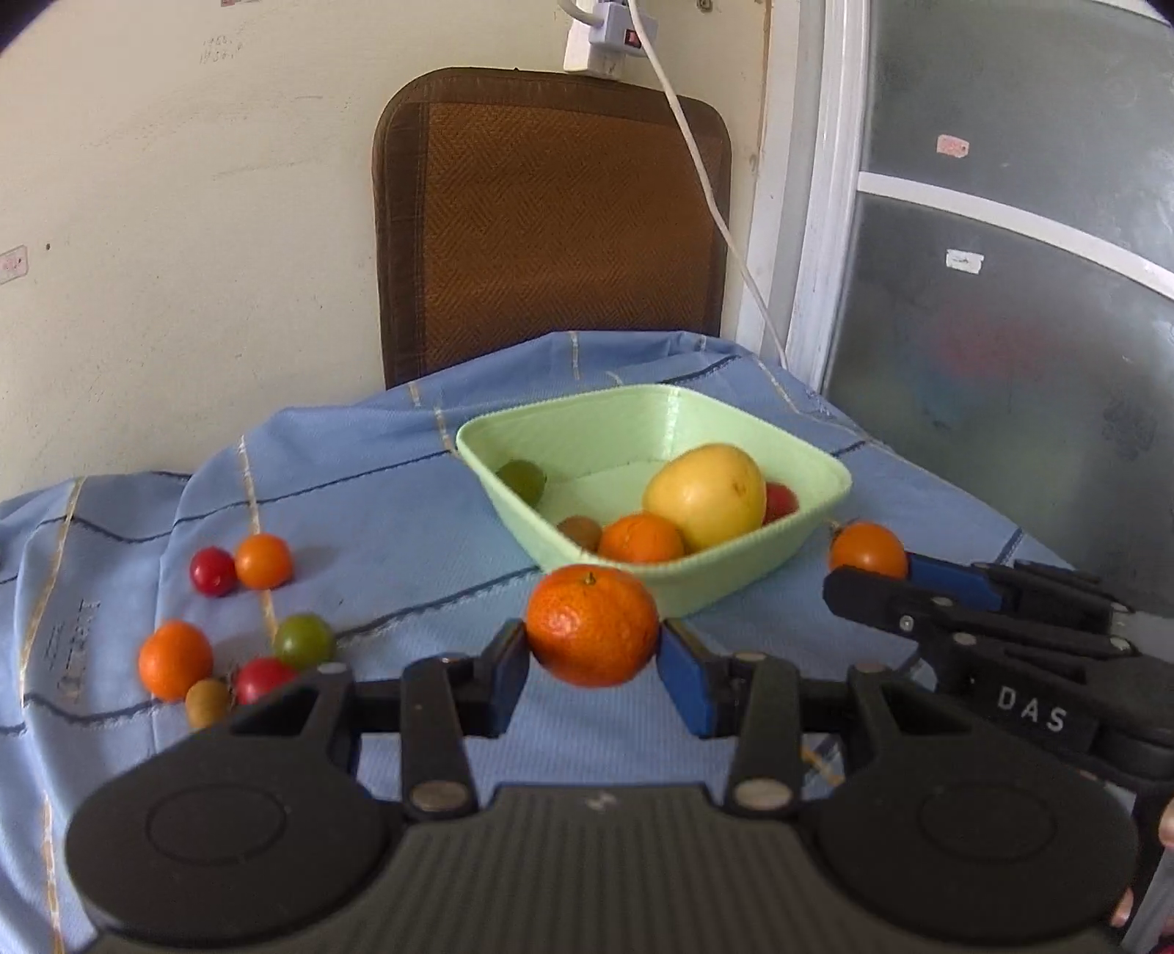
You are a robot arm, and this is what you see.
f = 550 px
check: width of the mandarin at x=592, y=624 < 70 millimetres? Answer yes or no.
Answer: yes
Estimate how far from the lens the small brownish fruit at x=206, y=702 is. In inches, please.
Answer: ~6.3 inches
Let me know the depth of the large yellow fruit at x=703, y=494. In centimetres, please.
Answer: ~24.5 centimetres
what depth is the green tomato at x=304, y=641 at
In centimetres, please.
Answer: ~19.1 centimetres
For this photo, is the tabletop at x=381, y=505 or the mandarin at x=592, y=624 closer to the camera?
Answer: the mandarin
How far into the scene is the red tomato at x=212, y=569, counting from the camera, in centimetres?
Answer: ~22.5 centimetres
